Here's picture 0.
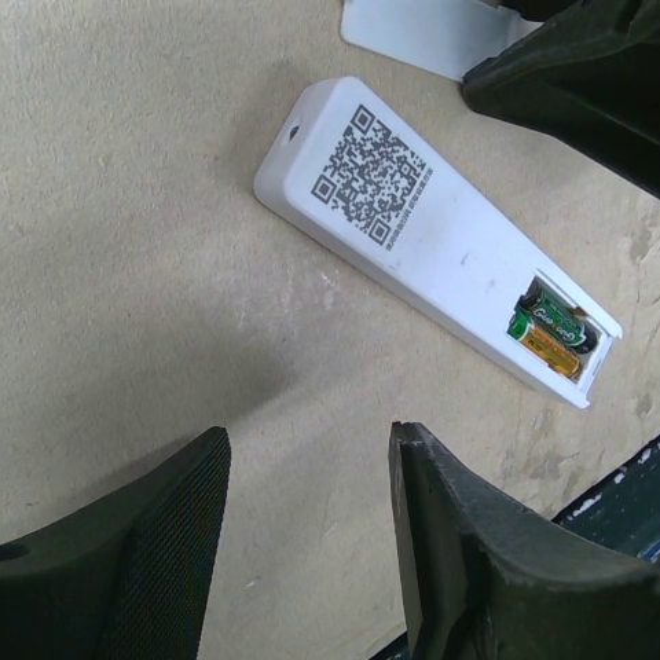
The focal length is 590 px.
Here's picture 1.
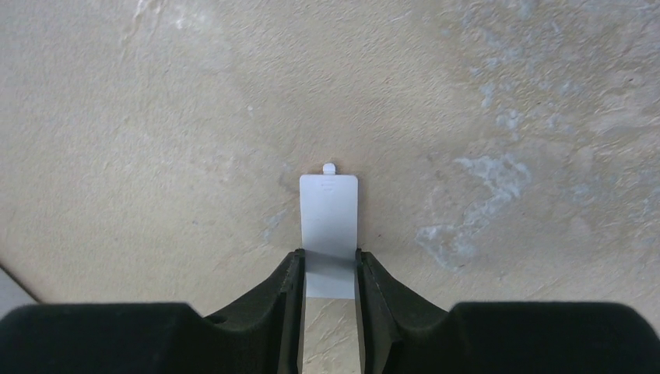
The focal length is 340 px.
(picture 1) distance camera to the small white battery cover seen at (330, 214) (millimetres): 145
